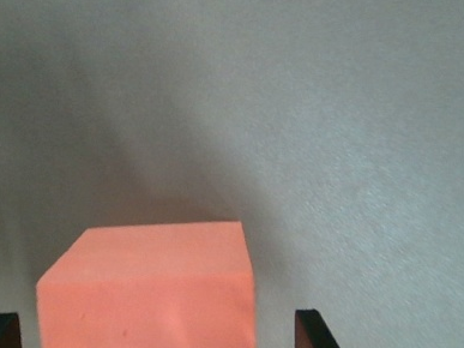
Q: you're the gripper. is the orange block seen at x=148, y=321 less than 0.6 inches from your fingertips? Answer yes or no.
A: No
